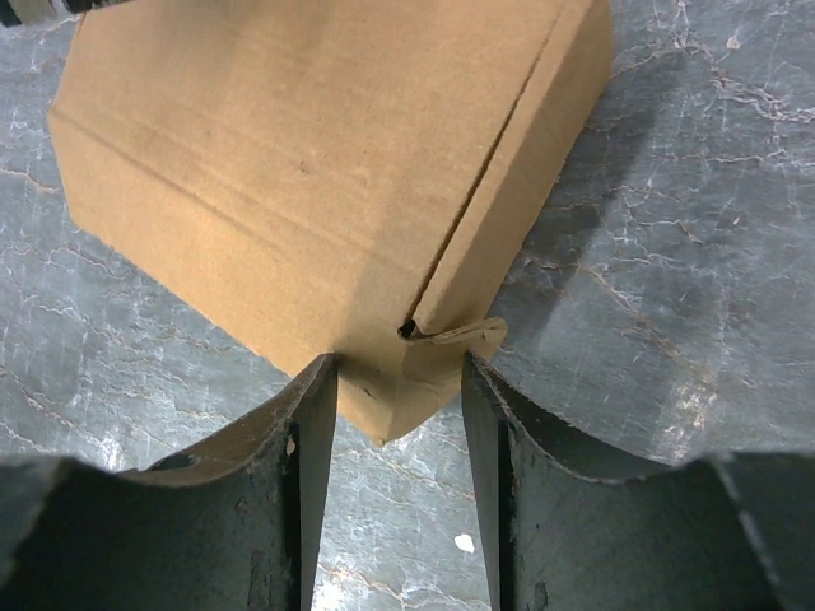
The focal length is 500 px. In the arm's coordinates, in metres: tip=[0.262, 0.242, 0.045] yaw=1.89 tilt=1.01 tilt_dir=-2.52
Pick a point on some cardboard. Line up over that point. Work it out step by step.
Cardboard: pixel (329, 171)
Where the gripper would land: (397, 367)
Gap right in the image: about -0.009 m
Gap up in the image: about 0.055 m
Image right, in the arm's axes = (cos(yaw), sin(yaw)) = (cos(1.89), sin(1.89)) = (-0.314, 0.949)
Image up, in the arm's axes = (-sin(yaw), cos(yaw)) = (-0.949, -0.314)
Move = gap right * image right + gap up * image up = -0.009 * (-0.314, 0.949) + 0.055 * (-0.949, -0.314) = (-0.049, -0.026) m
Target = tip + move = (0.262, 0.242) + (-0.049, -0.026) = (0.213, 0.216) m
Length of the move = sqrt((-0.049)^2 + (-0.026)^2) = 0.055 m
Lined up before moving (within 0.02 m)? 0.055 >= 0.02, so no
